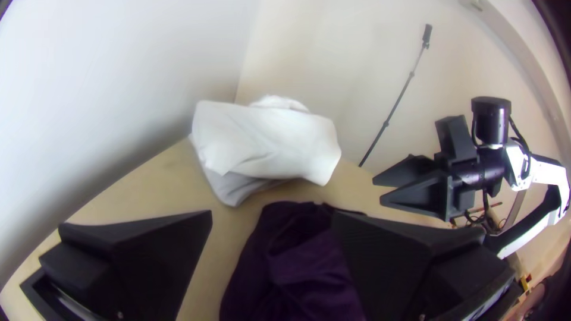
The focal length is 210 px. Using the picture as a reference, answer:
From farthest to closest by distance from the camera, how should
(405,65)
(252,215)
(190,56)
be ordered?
(405,65)
(190,56)
(252,215)

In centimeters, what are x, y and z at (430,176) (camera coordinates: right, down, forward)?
(16.4, 1.3, 16.4)

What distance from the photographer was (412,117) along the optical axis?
1.05m

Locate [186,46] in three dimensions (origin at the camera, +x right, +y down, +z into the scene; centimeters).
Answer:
(-24.0, -33.6, 47.8)

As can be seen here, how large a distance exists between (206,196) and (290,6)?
986 mm

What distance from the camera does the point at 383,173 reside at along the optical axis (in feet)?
0.88

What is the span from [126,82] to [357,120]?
1.25 metres

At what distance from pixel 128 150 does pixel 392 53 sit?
1.37m

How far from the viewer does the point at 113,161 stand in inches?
16.89

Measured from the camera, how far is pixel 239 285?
20.5 cm

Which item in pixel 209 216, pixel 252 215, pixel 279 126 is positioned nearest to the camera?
pixel 209 216

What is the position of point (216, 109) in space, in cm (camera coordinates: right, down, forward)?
(-10.1, -10.2, 36.1)

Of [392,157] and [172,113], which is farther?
[392,157]

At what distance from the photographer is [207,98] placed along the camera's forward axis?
713mm

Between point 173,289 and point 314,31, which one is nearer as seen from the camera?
point 173,289

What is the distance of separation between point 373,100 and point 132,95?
48.79 inches

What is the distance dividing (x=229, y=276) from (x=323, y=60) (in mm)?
1282

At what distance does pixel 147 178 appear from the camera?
0.30m

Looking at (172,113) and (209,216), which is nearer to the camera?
(209,216)

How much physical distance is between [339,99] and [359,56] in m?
0.32

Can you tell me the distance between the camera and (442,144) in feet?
0.64

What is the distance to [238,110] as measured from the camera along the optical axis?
0.38m

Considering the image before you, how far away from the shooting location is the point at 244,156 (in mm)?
324
